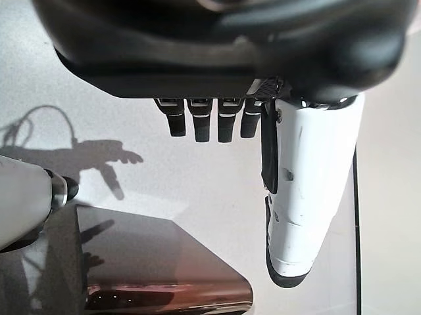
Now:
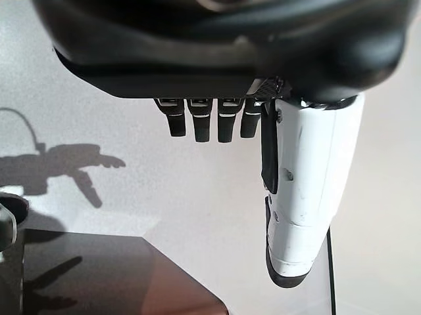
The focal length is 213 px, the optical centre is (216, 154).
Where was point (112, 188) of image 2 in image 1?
[146, 174]
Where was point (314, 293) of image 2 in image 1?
[339, 293]
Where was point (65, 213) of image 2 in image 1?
[107, 193]
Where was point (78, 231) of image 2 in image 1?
[117, 210]
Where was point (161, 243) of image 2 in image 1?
[188, 227]
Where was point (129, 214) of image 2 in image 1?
[161, 199]
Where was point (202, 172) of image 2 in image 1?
[228, 163]
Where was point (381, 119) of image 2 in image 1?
out of view
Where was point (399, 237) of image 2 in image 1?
out of view
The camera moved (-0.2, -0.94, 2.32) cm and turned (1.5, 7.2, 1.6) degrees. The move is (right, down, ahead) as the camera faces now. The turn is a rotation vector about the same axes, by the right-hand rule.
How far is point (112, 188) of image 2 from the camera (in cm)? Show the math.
In image 1: (146, 174)
Lens distortion: small
Without the rotation = (146, 174) rotated by (-1.5, -7.2, -1.6) degrees = (115, 183)
Shift in y = 183 - 188 = -5 px, too small to triangulate
Depth by eye ≈ 54.8 cm
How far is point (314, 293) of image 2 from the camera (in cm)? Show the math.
In image 1: (339, 293)
Lens distortion: small
Without the rotation = (339, 293) rotated by (-1.5, -7.2, -1.6) degrees = (311, 289)
Shift in y = 289 - 293 = -4 px, too small to triangulate
Depth by eye ≈ 126.7 cm
